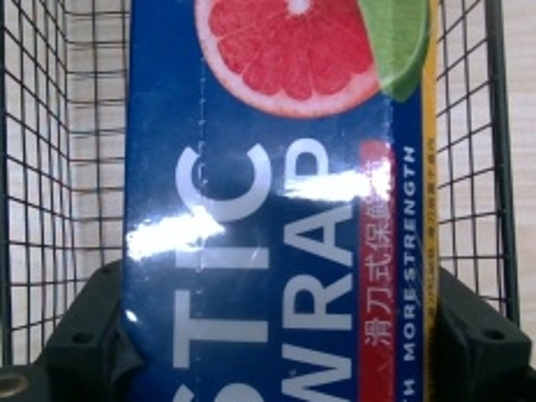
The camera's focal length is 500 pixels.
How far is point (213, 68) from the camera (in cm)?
7.3
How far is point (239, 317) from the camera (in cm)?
7.1
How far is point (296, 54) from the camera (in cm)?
7.3
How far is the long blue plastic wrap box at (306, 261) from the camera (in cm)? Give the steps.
Physical size ≈ 4.2 cm
Endpoints: (123, 261), (421, 261)
Size in pixels = 421 - 123 = 298 px
Depth = focal length × physical size / size in pixels = 500 × 4.2 / 298 = 7.0 cm
